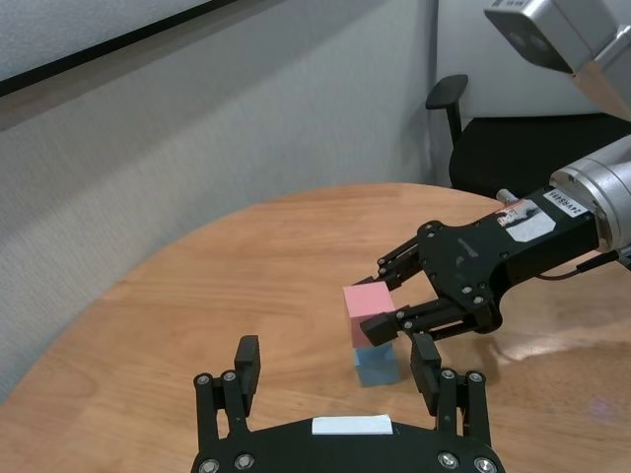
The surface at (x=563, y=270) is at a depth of 13.2 inches.
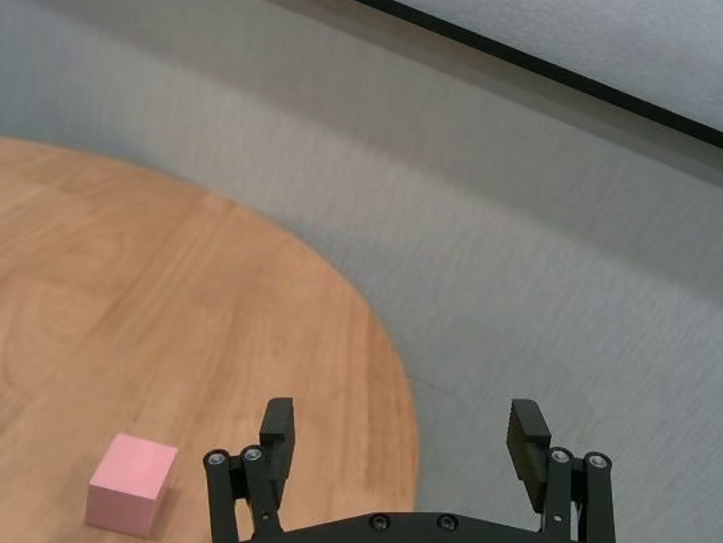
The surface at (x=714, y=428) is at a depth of 21.3 inches.
